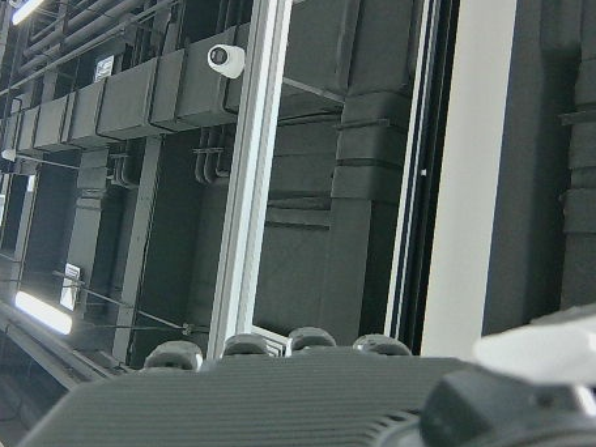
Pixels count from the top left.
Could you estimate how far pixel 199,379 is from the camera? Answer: 11.2 centimeters
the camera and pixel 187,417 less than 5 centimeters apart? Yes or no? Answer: no
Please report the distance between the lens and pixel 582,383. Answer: 8.6 centimeters
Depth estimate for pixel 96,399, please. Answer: 10.5 centimeters
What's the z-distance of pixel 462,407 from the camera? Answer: 8.6 centimeters
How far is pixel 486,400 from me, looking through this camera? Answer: 8.5 centimeters
